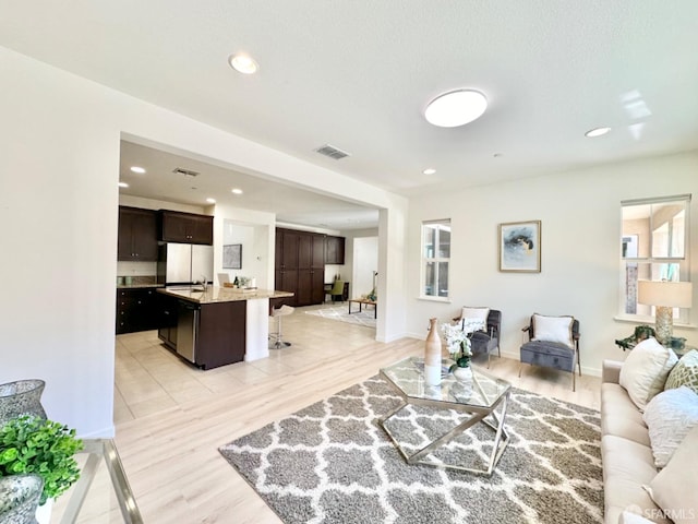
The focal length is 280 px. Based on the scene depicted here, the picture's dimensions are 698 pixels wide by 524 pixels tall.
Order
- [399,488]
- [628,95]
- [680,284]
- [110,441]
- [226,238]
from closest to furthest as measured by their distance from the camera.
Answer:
1. [110,441]
2. [399,488]
3. [628,95]
4. [680,284]
5. [226,238]

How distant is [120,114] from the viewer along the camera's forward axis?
2258 mm

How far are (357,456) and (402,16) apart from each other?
2.76 metres

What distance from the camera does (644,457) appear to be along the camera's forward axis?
4.66 feet

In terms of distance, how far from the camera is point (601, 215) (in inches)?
144

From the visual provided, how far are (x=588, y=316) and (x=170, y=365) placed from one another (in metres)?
5.55

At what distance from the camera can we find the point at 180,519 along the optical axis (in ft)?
5.06

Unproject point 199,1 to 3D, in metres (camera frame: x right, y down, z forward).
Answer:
(-0.77, -1.33, 1.45)

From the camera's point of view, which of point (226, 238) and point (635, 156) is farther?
point (226, 238)

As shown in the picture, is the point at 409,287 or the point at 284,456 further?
the point at 409,287

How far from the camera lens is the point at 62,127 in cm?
202

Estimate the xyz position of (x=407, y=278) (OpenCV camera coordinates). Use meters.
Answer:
(1.14, 0.33, 5.55)

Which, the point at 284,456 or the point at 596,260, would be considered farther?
the point at 596,260

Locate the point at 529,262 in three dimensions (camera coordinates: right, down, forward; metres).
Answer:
(2.65, 0.01, 4.18)

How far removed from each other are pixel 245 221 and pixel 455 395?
6124 mm

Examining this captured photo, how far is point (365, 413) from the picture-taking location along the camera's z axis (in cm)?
264

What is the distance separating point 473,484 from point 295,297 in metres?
7.60

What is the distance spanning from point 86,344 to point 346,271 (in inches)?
343

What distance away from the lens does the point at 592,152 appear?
10.6 ft

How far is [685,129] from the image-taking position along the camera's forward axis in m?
2.64

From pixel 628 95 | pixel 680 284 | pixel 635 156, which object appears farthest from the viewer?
pixel 635 156

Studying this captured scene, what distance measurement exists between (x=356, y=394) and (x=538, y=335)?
8.25ft

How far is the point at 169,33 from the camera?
166 centimetres
